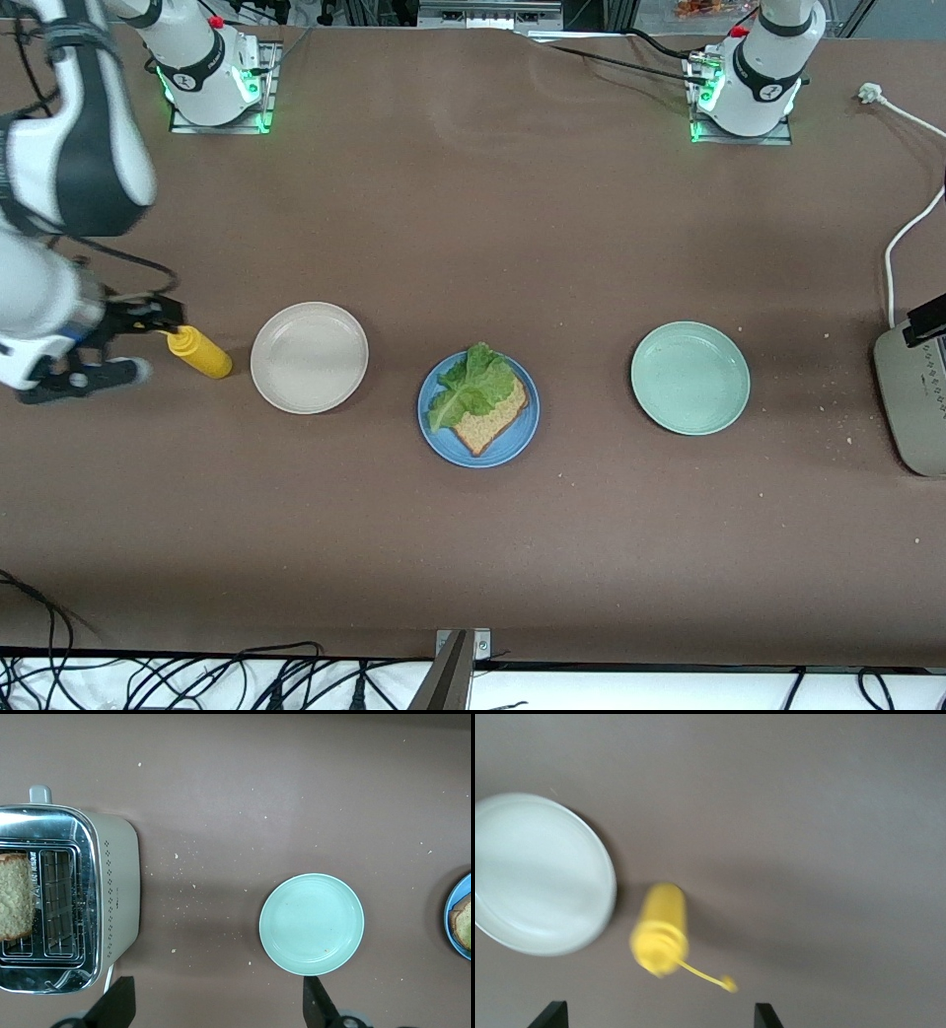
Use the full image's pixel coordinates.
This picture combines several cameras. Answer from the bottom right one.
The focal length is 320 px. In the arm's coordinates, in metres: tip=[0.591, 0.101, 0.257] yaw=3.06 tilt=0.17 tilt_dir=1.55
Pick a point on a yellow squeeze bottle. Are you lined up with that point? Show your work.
Yellow squeeze bottle: at (659, 927)
Where the gripper would land: (672, 887)
Gap right in the image ≈ -0.011 m
Gap up in the image ≈ -0.013 m
Image right, in the arm's axes = (cos(yaw), sin(yaw)) = (cos(3.06), sin(3.06)) = (-0.997, 0.082)
Image up, in the arm's axes = (-sin(yaw), cos(yaw)) = (-0.082, -0.997)
Move = gap right × image right + gap up × image up = -0.011 × (-0.997, 0.082) + (-0.013) × (-0.082, -0.997) = (0.012, 0.012) m
Target = tip + move = (0.591, 0.101) + (0.012, 0.012) = (0.603, 0.113) m
Length of the move = √(0.012² + 0.012²) = 0.017 m
Lined up (within 0.02 m)? 0.017 < 0.02, so yes
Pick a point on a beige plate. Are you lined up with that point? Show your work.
Beige plate: at (530, 871)
Where the gripper would land: (672, 887)
Gap right in the image ≈ -0.177 m
Gap up in the image ≈ 0.021 m
Image right, in the arm's axes = (cos(yaw), sin(yaw)) = (cos(3.06), sin(3.06)) = (-0.997, 0.082)
Image up, in the arm's axes = (-sin(yaw), cos(yaw)) = (-0.082, -0.997)
Move = gap right × image right + gap up × image up = -0.177 × (-0.997, 0.082) + 0.021 × (-0.082, -0.997) = (0.175, -0.035) m
Target = tip + move = (0.591, 0.101) + (0.175, -0.035) = (0.766, 0.066) m
Length of the move = √(0.175² + (-0.035)²) = 0.178 m
Lined up (within 0.02 m)? 0.178 ≥ 0.02, so no
